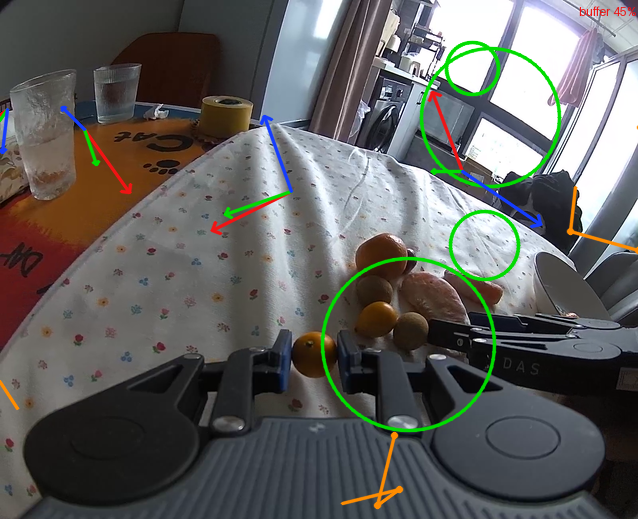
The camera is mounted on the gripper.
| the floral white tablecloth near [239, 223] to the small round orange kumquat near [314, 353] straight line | 15 cm. |
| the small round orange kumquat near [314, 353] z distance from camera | 13 cm. |
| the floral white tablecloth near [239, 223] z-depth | 25 cm. |
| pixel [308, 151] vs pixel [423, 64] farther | Pixel [423, 64]. |
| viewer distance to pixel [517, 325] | 19 cm. |
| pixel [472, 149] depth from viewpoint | 242 cm. |
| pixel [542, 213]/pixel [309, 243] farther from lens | Pixel [542, 213]. |
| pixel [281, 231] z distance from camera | 26 cm. |
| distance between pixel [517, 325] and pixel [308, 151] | 36 cm. |
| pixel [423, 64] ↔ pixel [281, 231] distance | 275 cm. |
